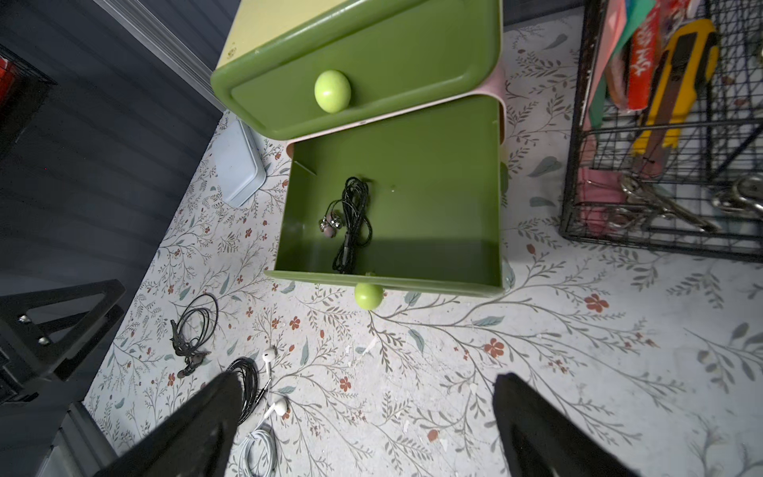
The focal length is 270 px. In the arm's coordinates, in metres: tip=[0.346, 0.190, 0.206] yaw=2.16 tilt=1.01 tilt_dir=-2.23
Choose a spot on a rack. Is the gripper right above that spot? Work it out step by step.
Rack: pixel (660, 245)
Going straight down, the gripper lands at: (464, 383)
Gap right in the picture ≈ 0.171 m
Gap up in the picture ≈ 0.095 m
Picture right, in the arm's axes = (cos(yaw), sin(yaw)) = (cos(2.16), sin(2.16)) = (-0.556, 0.831)
Picture up, in the arm's axes = (-sin(yaw), cos(yaw)) = (-0.831, -0.556)
Move = gap right * picture right + gap up * picture up = 0.171 * (-0.556, 0.831) + 0.095 * (-0.831, -0.556) = (-0.174, 0.089) m
Goal = tip + move = (0.346, 0.190) + (-0.174, 0.089) = (0.172, 0.279) m
Distance to move = sqrt((-0.174)^2 + 0.089^2) = 0.195 m
Lined up (within 0.02 m)? 0.195 >= 0.02, so no
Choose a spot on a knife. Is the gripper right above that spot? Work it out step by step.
Knife: pixel (677, 74)
Going straight down, the gripper lands at: (464, 383)
Gap right in the picture ≈ 0.224 m
Gap up in the picture ≈ 0.232 m
Picture right, in the arm's axes = (cos(yaw), sin(yaw)) = (cos(2.16), sin(2.16)) = (-0.556, 0.831)
Picture up, in the arm's axes = (-sin(yaw), cos(yaw)) = (-0.831, -0.556)
Move = gap right * picture right + gap up * picture up = 0.224 * (-0.556, 0.831) + 0.232 * (-0.831, -0.556) = (-0.317, 0.057) m
Goal = tip + move = (0.346, 0.190) + (-0.317, 0.057) = (0.029, 0.247) m
Distance to move = sqrt((-0.317)^2 + 0.057^2) = 0.322 m
Lined up (within 0.02 m)? 0.322 >= 0.02, so no
